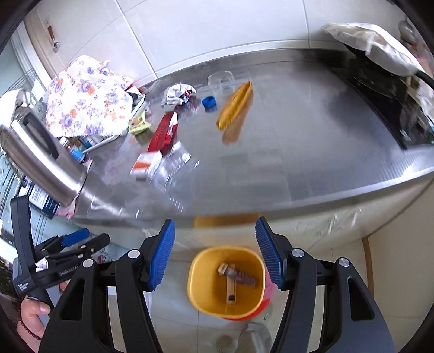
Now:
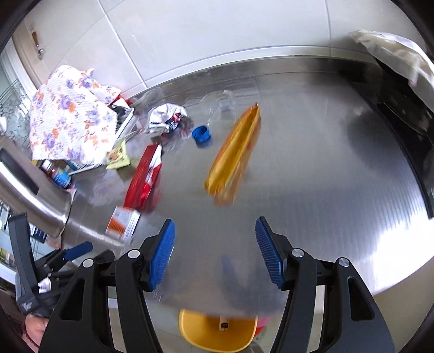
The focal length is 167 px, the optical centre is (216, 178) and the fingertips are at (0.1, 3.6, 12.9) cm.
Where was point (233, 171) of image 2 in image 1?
[235, 119]
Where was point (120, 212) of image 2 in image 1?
[144, 156]
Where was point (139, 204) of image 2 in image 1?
[162, 147]
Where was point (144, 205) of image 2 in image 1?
[166, 149]
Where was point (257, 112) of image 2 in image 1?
[250, 86]
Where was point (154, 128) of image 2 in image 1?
[170, 101]
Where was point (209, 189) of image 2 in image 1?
[219, 127]
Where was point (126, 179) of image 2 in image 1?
[144, 142]
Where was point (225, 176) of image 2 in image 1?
[230, 118]
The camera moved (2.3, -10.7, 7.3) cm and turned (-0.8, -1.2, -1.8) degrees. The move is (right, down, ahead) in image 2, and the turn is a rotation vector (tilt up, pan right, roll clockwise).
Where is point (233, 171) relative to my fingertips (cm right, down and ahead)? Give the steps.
In image 1: (235, 119)
Lens distortion: too large to triangulate
Depth ≈ 22.8 cm
Right of the camera = (x - centre x) · depth / focal length = (233 - 216) · 22.8 / 167 = 2.3 cm
Down from the camera = (y - centre y) · depth / focal length = (171 - 178) · 22.8 / 167 = -1.0 cm
From the fingertips = (right, down, depth) - fingertips = (2.3, -1.0, 22.8) - (0.1, 3.6, 12.9) = (2.2, -4.6, 9.9) cm
Between the fingers? no
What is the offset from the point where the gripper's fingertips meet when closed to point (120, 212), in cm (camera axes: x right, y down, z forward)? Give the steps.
In image 1: (144, 156)
Lens distortion: too large to triangulate
Depth ≈ 23.2 cm
Right of the camera ≈ -15.5 cm
Down from the camera ≈ 5.5 cm
From the fingertips = (right, down, depth) - fingertips = (-15.5, 5.5, 23.2) - (0.1, 3.6, 12.9) = (-15.6, 1.9, 10.3) cm
Between the fingers? no
